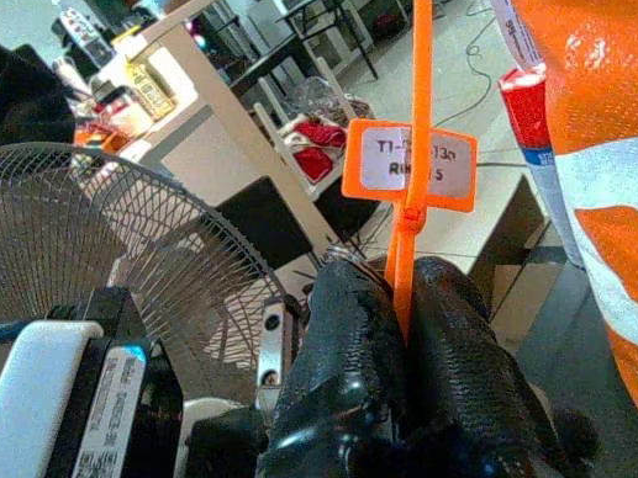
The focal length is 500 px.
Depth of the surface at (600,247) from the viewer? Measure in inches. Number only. 9.4
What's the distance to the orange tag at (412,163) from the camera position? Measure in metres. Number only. 0.094
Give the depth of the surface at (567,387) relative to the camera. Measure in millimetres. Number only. 376
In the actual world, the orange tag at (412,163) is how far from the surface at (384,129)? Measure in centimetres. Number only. 1.0
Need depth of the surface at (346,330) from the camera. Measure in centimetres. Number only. 6.9
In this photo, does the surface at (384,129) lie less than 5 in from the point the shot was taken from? Yes
